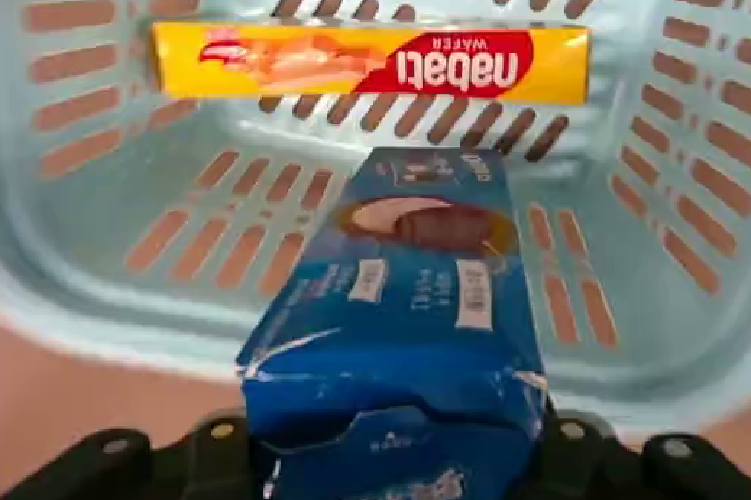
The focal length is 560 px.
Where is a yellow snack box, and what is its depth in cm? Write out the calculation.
Location: (209, 59)
Edges: (157, 57), (587, 65)
Size in pixels = √((587 - 157)² + (65 - 57)²) = 430 px
Real size ≈ 19.4 cm
Depth = focal length × real size / size in pixels = 560 × 19.4 / 430 = 25.3 cm
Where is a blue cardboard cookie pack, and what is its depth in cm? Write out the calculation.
Location: (392, 366)
Edges: (249, 341), (536, 341)
Size in pixels = 536 - 249 = 287 px
Real size ≈ 5.3 cm
Depth = focal length × real size / size in pixels = 560 × 5.3 / 287 = 10.3 cm
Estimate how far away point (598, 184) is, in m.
0.365
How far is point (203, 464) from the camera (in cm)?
9.4
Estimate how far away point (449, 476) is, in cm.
10.4
